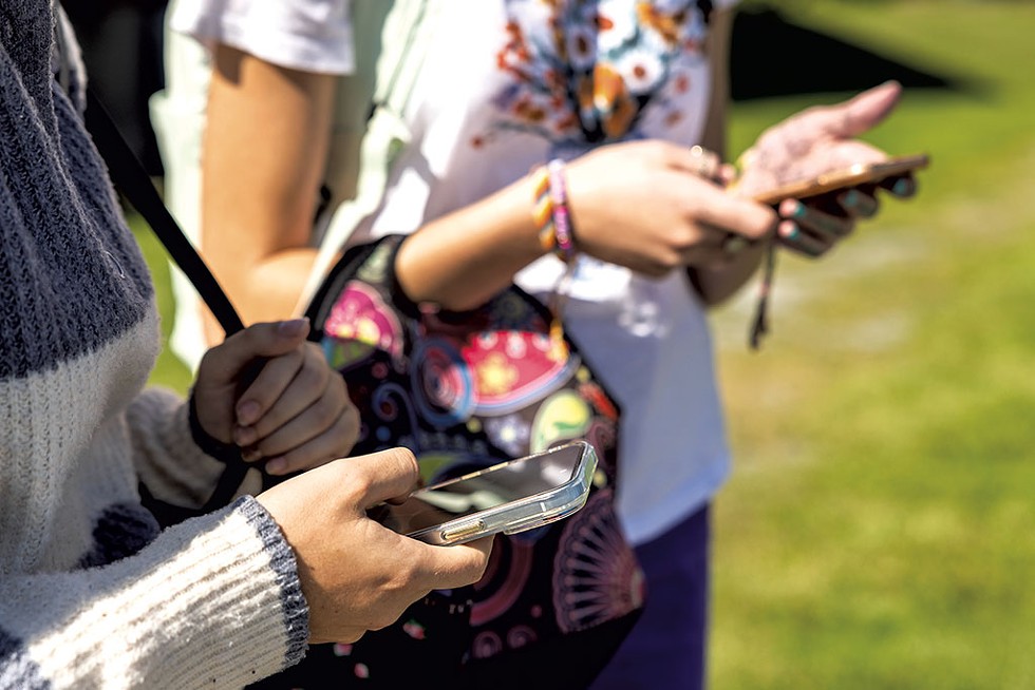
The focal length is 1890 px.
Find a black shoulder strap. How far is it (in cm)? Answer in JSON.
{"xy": [183, 256], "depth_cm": 104.7}
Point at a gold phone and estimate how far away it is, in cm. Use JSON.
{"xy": [845, 178], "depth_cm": 125.2}
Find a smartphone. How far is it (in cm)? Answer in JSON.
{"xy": [497, 498], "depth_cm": 110.6}
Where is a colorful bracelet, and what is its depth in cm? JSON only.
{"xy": [561, 212], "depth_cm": 123.3}
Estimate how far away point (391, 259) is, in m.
1.228
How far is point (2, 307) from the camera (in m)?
0.879
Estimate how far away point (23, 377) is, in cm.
88.8
